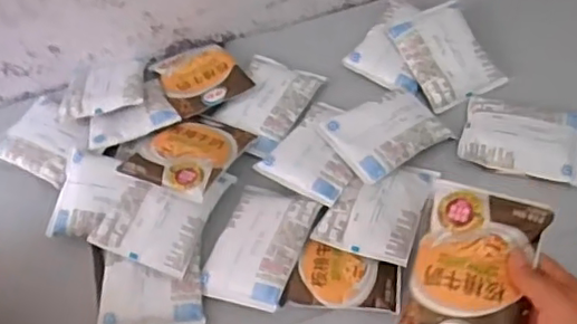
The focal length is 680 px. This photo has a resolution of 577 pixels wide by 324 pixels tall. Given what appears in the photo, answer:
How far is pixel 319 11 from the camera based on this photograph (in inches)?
35.17

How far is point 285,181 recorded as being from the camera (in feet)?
2.39

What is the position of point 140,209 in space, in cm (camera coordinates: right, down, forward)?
(-15.0, 4.8, 71.1)

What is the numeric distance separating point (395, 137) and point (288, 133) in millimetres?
124

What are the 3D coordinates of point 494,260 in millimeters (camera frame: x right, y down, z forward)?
(159, 76, 508)

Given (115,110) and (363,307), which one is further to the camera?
(115,110)

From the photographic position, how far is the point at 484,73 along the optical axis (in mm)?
793

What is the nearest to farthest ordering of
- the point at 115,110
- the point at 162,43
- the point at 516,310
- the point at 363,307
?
the point at 516,310, the point at 363,307, the point at 115,110, the point at 162,43

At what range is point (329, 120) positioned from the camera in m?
0.76

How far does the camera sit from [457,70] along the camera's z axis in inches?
31.02

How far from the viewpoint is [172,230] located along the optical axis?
701 mm

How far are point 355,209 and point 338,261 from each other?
0.06m

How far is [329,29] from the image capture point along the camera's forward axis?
2.854ft

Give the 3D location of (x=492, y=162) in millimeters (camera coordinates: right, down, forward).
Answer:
(223, 0, 722)

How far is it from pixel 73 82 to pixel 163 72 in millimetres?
108

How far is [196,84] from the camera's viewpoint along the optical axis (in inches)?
32.10

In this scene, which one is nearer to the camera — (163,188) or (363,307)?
(363,307)

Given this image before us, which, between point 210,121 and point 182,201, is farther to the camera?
point 210,121

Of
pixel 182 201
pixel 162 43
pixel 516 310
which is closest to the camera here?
pixel 516 310

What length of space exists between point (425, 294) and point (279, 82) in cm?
37.5

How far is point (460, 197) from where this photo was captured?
543 mm

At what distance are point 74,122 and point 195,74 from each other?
0.15 metres

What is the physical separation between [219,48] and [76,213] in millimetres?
269
